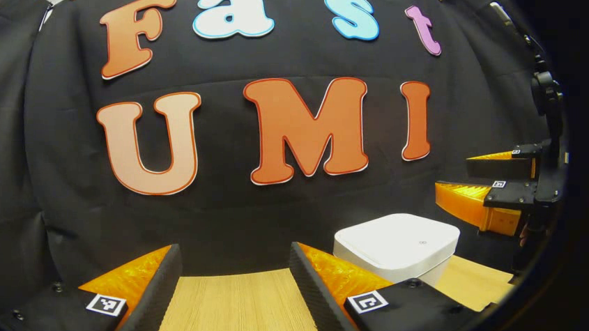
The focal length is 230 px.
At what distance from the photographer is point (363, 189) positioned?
0.641 metres

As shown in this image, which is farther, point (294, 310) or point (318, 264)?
point (294, 310)

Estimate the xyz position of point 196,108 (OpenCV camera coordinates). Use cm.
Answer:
(-22.8, -15.5, 47.4)

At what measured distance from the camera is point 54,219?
332mm

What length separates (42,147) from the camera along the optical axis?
12.21 inches

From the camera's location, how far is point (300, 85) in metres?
0.539

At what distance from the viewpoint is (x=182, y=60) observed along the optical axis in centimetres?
44.8

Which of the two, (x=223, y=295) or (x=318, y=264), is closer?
(x=318, y=264)

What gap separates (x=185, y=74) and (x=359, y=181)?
572mm

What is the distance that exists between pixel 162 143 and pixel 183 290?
454 millimetres

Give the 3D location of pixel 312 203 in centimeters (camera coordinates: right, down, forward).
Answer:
(5.2, 11.7, 59.9)

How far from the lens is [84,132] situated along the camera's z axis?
39.2cm

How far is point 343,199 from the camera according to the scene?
0.626 metres

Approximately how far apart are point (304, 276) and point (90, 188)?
610 mm

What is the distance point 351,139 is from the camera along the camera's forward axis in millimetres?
597

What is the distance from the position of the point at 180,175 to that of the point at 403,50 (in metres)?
0.811
